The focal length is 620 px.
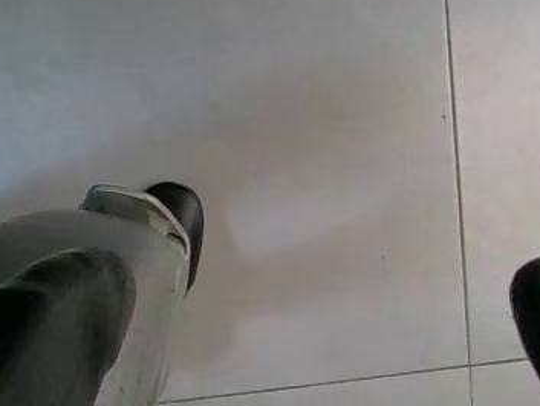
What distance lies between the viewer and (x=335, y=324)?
60.1cm

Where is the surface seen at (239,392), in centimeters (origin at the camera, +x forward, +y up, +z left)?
(59.9, -18.4, 3.0)

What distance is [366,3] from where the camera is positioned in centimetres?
56.7

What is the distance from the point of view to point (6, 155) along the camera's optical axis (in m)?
0.56

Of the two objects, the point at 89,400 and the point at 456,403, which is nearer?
the point at 89,400

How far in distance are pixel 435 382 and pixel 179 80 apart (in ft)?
1.25

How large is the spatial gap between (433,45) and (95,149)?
325mm

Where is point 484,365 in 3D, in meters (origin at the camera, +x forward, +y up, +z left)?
(0.613, -0.161, -0.213)

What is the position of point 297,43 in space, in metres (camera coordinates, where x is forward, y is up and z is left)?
(0.566, 0.144, -0.025)

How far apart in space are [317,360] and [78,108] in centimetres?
32.7

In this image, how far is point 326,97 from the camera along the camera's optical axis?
57.4cm

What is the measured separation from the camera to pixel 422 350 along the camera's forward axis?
0.61 m

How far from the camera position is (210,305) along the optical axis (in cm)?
58.9

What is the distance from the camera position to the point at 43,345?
0.07 metres

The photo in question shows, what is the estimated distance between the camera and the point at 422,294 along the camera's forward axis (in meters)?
0.60

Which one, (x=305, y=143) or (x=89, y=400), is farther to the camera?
(x=305, y=143)

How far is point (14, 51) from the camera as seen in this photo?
0.55 metres

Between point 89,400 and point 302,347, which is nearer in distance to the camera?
point 89,400

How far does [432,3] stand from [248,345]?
1.189ft

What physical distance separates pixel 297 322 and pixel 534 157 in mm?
277

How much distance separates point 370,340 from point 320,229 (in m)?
0.12
